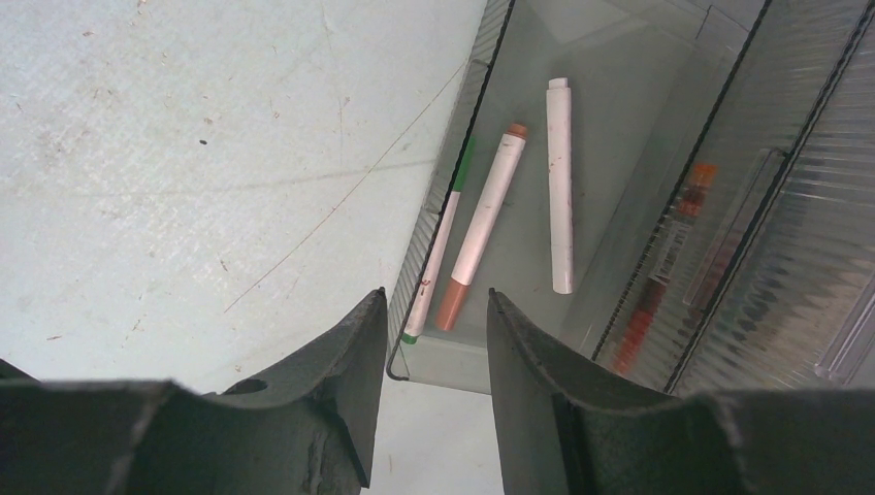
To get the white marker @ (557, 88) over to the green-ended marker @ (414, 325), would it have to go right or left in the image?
Left

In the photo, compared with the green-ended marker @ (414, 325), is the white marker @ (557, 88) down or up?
Up

